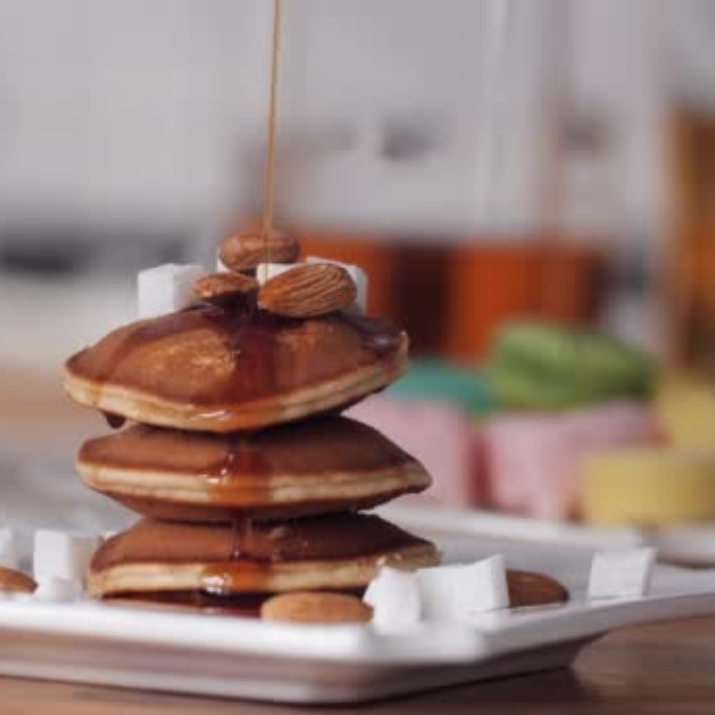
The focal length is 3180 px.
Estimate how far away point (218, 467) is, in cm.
65.3
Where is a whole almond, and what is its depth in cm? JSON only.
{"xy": [316, 609], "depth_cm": 62.8}
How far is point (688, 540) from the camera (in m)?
0.911
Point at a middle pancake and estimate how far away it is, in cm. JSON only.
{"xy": [249, 471], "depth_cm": 65.1}
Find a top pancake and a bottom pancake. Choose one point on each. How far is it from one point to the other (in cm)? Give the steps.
Top pancake: pixel (233, 368), depth: about 65.7 cm
Bottom pancake: pixel (256, 557), depth: about 65.7 cm
Gap in the image plane: about 3.9 cm
Depth gap = 65.7 - 65.7 = 0.0 cm
Total distance = sqrt(gap in the image plane^2 + depth gap^2) = sqrt(3.9^2 + 0.0^2) = 3.9 cm
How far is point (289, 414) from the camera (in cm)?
65.4
